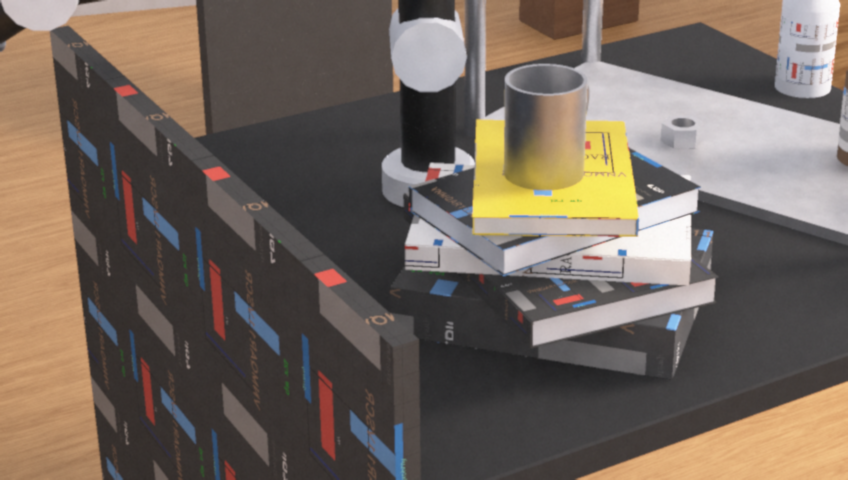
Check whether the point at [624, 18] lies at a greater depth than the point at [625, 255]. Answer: yes
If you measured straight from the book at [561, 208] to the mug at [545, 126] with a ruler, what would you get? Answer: 0.07m
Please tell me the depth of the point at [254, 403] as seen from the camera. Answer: 1.42m
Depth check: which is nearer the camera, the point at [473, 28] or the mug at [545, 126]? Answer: the mug at [545, 126]
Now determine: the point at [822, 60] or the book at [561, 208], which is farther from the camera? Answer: the point at [822, 60]
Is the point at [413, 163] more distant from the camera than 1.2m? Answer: yes
